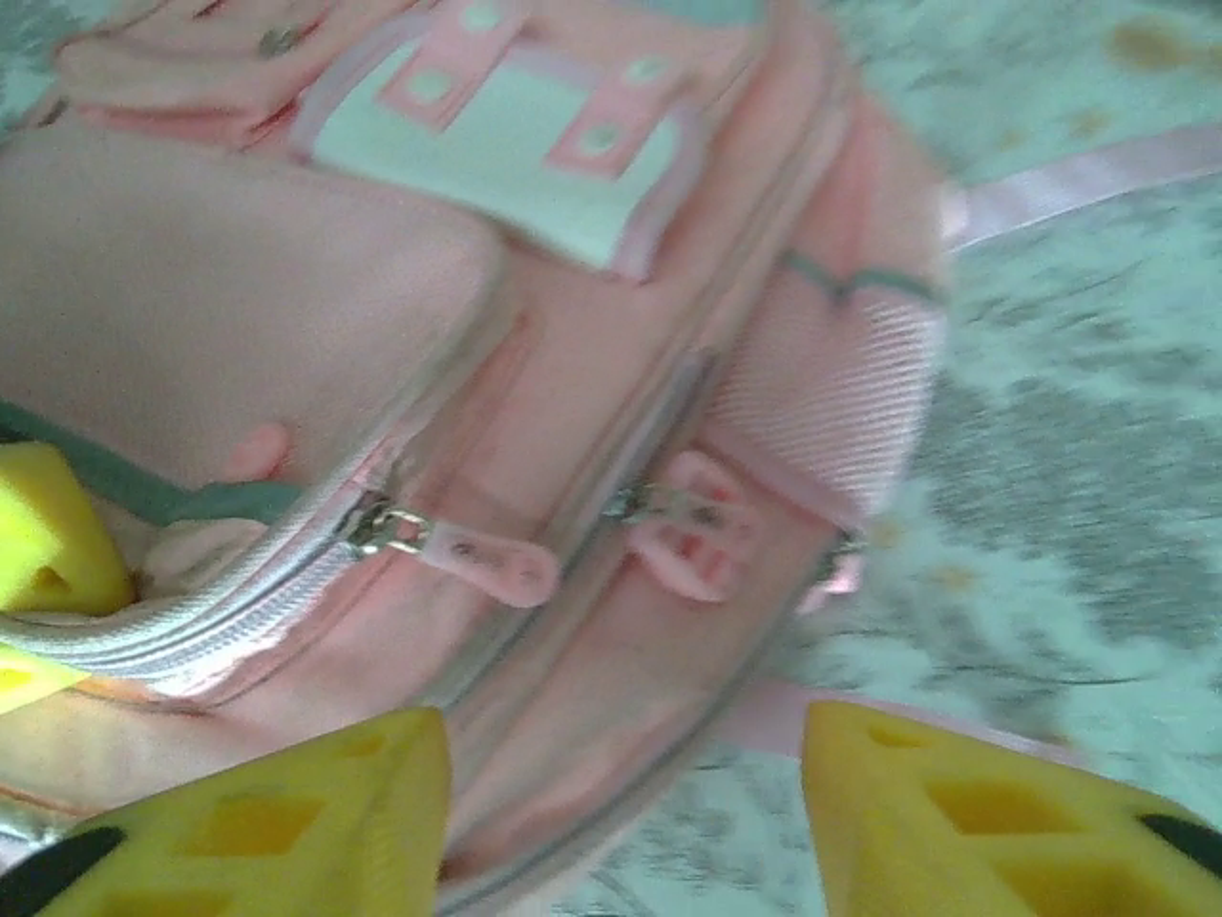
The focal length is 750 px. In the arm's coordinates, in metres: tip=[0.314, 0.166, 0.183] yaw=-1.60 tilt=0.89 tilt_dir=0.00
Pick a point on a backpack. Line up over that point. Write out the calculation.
Backpack: at (249, 268)
Where the gripper would land: (636, 782)
Error right in the picture ≈ -0.101 m
Error up in the picture ≈ 0.126 m
Picture right, in the arm's axes = (cos(yaw), sin(yaw)) = (cos(-1.60), sin(-1.60)) = (-0.029, -1.000)
Picture up, in the arm's axes = (-sin(yaw), cos(yaw)) = (1.000, -0.029)
Move = error right × picture right + error up × picture up = -0.101 × (-0.029, -1.000) + 0.126 × (1.000, -0.029) = (0.129, 0.097) m
Target = tip + move = (0.314, 0.166) + (0.129, 0.097) = (0.443, 0.263) m
Distance to move = √(0.129² + 0.097²) = 0.161 m
Already lined up (within 0.02 m)? 0.161 ≥ 0.02, so no
